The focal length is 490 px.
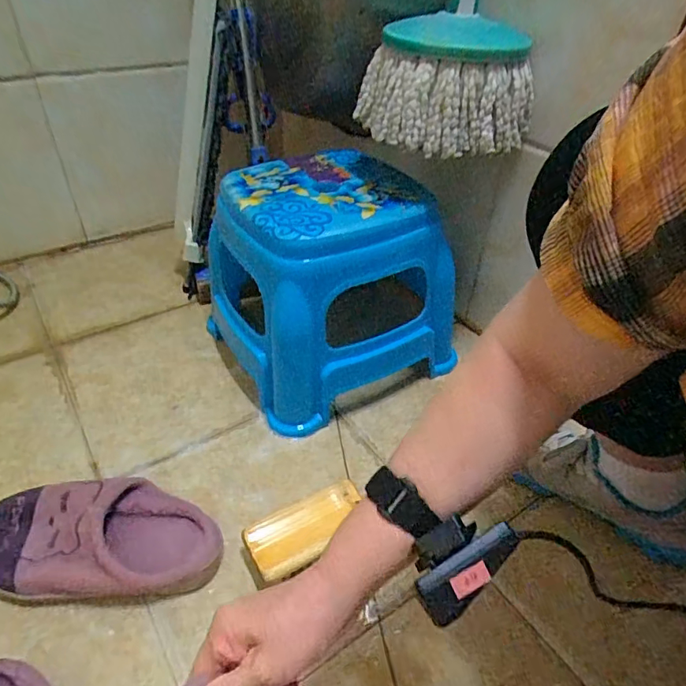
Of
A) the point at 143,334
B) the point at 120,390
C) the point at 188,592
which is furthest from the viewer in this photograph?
the point at 143,334

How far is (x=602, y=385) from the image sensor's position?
1.004 feet

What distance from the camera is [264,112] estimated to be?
82.7 cm

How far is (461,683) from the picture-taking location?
0.438m

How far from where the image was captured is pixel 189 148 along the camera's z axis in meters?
1.098

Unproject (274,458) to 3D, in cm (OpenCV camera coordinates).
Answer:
(-8.6, 14.3, 61.1)

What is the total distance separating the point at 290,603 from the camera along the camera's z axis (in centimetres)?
30.9

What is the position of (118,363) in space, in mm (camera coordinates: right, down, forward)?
(-326, 29, 716)

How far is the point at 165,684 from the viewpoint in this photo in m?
0.423

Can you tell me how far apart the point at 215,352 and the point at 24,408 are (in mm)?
255

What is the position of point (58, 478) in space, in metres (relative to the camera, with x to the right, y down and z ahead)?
(-0.330, 0.157, 0.571)

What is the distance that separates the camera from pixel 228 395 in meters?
0.690

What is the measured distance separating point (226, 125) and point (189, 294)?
286 mm

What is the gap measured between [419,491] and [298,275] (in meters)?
0.294

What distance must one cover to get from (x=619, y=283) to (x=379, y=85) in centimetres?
41.3

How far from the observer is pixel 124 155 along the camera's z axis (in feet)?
3.542

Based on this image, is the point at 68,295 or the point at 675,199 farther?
the point at 68,295

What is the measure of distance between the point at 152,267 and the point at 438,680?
0.806m

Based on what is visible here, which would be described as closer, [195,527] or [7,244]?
[195,527]

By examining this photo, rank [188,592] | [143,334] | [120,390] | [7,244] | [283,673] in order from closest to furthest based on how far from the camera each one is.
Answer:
[283,673] < [188,592] < [120,390] < [143,334] < [7,244]

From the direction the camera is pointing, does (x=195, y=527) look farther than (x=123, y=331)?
No

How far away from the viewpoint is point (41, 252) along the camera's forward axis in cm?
94.9
